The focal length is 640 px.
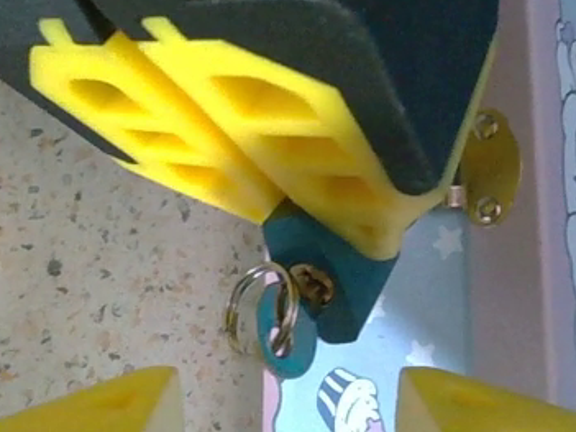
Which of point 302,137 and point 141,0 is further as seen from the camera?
point 302,137

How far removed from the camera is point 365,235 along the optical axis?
0.096 metres

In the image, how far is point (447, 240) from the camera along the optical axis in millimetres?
129

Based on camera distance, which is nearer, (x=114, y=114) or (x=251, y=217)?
(x=114, y=114)

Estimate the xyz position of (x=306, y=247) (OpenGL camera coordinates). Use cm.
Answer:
(0.3, -0.5, -10.0)

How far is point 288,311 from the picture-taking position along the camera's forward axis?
0.318 ft

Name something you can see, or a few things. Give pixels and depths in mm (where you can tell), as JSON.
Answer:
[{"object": "small dark teal padlock", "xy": [345, 283], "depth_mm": 101}, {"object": "thin wire ring", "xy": [255, 311]}]

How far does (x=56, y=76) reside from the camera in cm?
7.4

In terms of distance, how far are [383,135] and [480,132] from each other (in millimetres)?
70

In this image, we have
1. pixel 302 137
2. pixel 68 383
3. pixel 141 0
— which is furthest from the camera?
pixel 68 383

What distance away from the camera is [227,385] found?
17.3cm

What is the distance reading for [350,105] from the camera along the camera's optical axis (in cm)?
6.1

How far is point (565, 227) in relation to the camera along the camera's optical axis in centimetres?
12.7

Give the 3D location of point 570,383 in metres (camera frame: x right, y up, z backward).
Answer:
(0.052, -0.031, -0.123)

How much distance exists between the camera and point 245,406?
176 mm

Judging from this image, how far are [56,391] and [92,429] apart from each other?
0.251 ft

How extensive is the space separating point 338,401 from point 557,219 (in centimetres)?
6.1

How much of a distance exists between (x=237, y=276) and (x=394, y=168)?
4.37 inches
